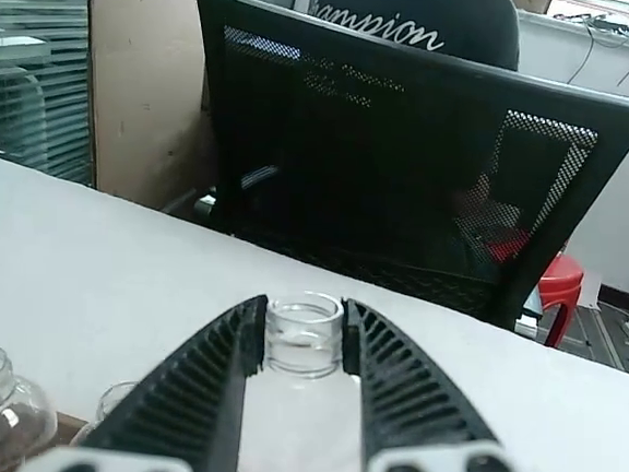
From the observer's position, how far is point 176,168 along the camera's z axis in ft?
4.34

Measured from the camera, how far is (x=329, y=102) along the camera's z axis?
2.077ft

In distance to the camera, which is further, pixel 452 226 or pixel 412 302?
pixel 452 226

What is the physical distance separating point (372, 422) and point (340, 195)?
61.6 cm

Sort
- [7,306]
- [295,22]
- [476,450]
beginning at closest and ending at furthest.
[476,450] → [7,306] → [295,22]

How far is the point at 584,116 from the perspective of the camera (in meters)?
0.54

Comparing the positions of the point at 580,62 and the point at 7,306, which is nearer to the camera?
the point at 7,306

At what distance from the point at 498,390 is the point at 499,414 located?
0.03 m

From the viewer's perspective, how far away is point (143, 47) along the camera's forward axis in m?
1.05

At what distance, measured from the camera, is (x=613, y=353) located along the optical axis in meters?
1.74

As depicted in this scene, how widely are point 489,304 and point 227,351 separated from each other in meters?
0.66

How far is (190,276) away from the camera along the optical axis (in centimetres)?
41.8

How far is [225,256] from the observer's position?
0.46 metres

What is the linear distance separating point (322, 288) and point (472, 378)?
14.6cm

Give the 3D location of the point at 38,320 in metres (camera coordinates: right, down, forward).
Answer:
(-0.187, 0.057, 0.333)

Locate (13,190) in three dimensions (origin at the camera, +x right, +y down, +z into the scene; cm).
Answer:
(-29.0, -4.4, 47.7)

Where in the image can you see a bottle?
(306,341)

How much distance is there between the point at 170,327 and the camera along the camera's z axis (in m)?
0.36
